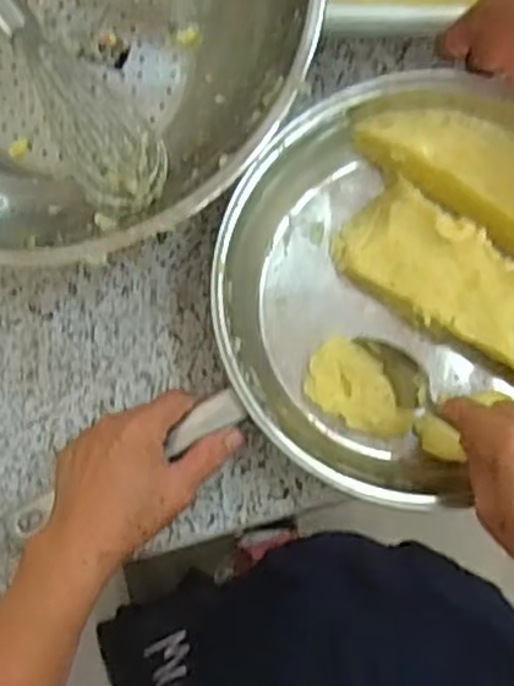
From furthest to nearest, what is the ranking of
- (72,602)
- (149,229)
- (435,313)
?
1. (435,313)
2. (149,229)
3. (72,602)

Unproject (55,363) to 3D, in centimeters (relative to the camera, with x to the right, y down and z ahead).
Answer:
(-14.8, 1.5, 57.9)

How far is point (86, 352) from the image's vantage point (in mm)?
580

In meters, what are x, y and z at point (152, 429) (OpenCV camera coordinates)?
(-0.063, 0.053, 0.479)

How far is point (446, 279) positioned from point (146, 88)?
0.259m

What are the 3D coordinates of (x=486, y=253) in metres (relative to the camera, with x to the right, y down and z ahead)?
(0.148, -0.058, 0.530)

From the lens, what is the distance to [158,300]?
58.5 centimetres

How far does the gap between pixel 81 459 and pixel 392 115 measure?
31.1cm

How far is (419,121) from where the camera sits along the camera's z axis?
0.558m

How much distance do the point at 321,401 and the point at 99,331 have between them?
16.9cm

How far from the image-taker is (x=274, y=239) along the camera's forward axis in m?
0.577

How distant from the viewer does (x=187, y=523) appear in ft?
1.833

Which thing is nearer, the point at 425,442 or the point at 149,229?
the point at 149,229

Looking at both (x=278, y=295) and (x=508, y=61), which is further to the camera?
(x=278, y=295)

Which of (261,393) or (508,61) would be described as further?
(261,393)

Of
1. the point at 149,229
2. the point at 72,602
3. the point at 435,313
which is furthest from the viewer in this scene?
the point at 435,313

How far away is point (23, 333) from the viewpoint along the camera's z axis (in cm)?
58.3

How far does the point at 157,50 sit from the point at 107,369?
0.240 metres

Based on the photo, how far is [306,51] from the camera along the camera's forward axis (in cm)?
48.8

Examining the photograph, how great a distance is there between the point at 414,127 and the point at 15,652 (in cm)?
41.3

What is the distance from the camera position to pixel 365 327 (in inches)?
22.63

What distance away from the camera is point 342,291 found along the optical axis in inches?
22.70

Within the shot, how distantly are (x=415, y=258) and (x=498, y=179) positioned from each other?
0.253 feet
